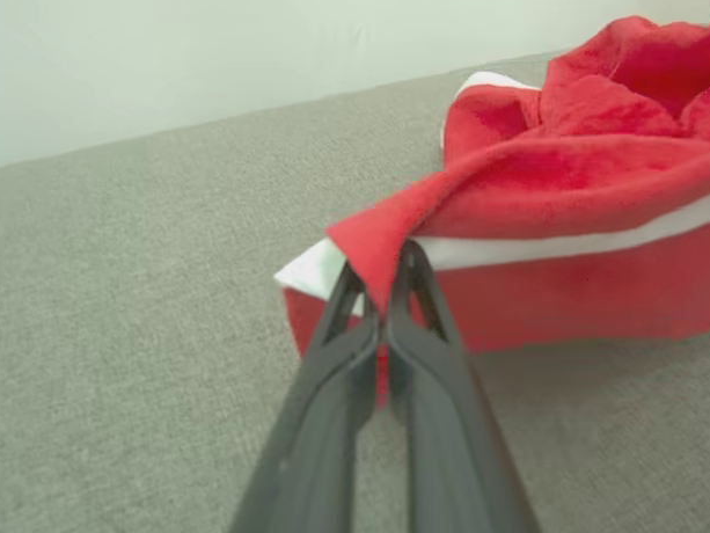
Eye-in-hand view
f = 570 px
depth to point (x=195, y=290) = 24.5 cm
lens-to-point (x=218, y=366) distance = 21.3 cm
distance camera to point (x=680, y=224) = 14.0 cm
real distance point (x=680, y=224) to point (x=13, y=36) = 52.0 cm
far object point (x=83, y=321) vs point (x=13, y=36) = point (x=13, y=36)
